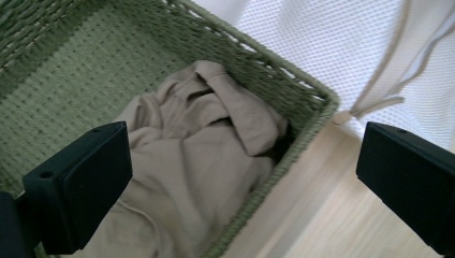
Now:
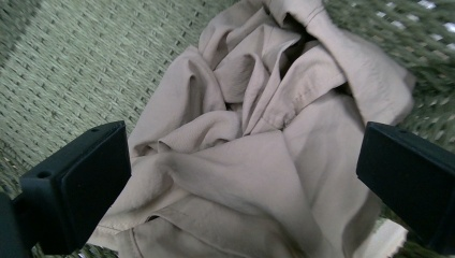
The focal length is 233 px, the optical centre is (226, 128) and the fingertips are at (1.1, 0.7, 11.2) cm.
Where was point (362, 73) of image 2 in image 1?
[240, 111]
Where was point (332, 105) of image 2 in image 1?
[223, 130]
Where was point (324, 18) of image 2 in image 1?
[220, 78]
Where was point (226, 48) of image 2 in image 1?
[173, 94]
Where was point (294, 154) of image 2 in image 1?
[188, 154]
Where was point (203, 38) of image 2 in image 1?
[160, 87]
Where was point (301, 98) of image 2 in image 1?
[201, 123]
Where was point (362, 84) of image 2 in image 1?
[239, 118]
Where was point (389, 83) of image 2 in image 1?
[262, 120]
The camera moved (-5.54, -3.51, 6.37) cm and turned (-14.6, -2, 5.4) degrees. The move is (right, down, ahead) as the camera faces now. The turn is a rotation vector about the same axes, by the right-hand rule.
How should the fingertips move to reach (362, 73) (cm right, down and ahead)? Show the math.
In image 1: (240, 111)
Lens distortion: small
Corrected for the turn = (240, 111) rotated by (14.6, 2, -5.4) degrees = (245, 47)
Parallax in x = 245 - 362 = -117 px
Pixels from centre = 245 - 226 = 19 px
Depth = (focal length * move right - pixels from centre * move ahead) / parallax = (233 * (-5.54) - 19 * 6.37) / (-117) = (-1290.82 - 121.03) / (-117) = -1411.85 / (-117) = 12.1 cm
Right of the camera = (x - centre x) * depth / focal length = (362 - 226) * 12.1 / 233 = 7.1 cm
Down from the camera = (y - centre y) * depth / focal length = (73 - 128) * 12.1 / 233 = -2.9 cm
Offset = (right, down, depth) - fingertips = (7.1, -2.9, 12.1) - (1.1, 0.7, 11.2) = (6.0, -3.6, 0.9) cm
Between the fingers? no
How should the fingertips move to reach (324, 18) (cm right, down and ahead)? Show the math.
In image 1: (220, 78)
Lens distortion: small
Corrected for the turn = (220, 78) rotated by (14.6, 2, -5.4) degrees = (220, 11)
Parallax in x = 220 - 324 = -104 px
Pixels from centre = 220 - 226 = -6 px
Depth = (focal length * move right - pixels from centre * move ahead) / parallax = (233 * (-5.54) - (-6) * 6.37) / (-104) = (-1290.82 - (-38.22)) / (-104) = -1252.6 / (-104) = 12.0 cm
Right of the camera = (x - centre x) * depth / focal length = (324 - 226) * 12.0 / 233 = 5.0 cm
Down from the camera = (y - centre y) * depth / focal length = (18 - 128) * 12.0 / 233 = -5.7 cm
Offset = (right, down, depth) - fingertips = (5.0, -5.7, 12.0) - (1.1, 0.7, 11.2) = (3.9, -6.4, 0.8) cm
Between the fingers? no
